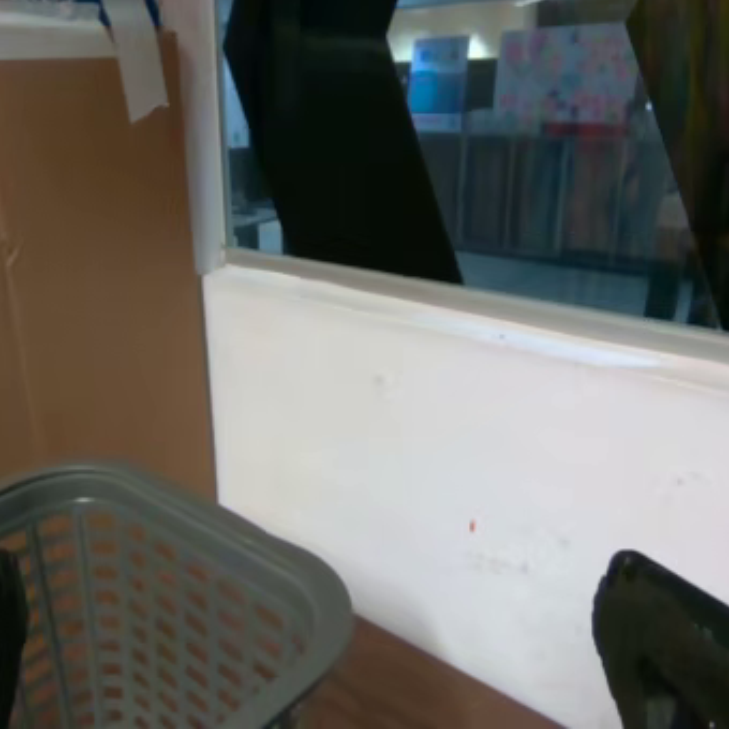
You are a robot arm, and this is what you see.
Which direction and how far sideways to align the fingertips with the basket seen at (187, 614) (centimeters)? 8.5cm left
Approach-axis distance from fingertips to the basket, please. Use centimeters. 29.1cm
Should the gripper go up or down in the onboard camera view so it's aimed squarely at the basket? down
